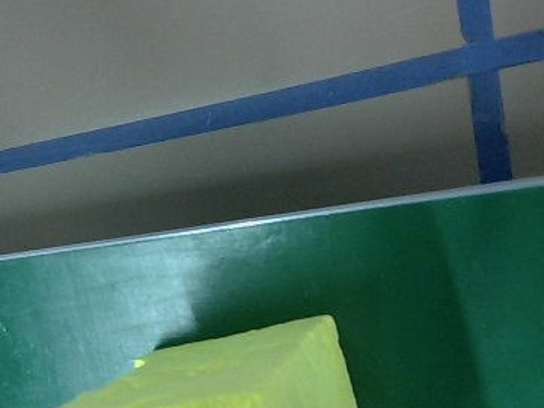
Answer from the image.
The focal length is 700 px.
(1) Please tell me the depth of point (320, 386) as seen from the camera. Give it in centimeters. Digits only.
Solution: 16.5
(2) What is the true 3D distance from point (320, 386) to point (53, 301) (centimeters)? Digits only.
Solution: 9.6
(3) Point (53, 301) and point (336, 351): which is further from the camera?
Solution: point (53, 301)
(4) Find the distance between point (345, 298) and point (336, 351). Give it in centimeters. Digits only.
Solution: 1.4
